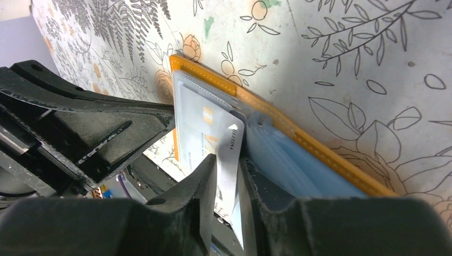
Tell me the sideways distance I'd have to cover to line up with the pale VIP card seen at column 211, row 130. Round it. 0.01 m left.
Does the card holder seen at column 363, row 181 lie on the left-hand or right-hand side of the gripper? Right.
